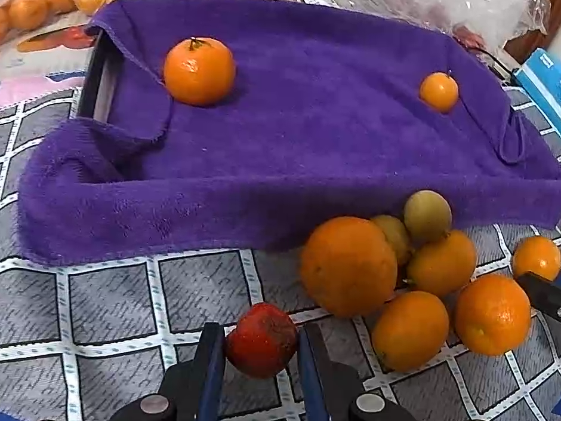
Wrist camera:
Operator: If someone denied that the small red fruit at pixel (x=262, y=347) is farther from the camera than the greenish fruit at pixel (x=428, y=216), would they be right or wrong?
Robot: right
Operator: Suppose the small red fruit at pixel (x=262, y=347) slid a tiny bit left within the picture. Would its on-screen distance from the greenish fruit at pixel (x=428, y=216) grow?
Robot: yes
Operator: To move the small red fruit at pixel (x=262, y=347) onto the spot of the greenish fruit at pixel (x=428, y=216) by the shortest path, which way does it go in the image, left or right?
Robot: right
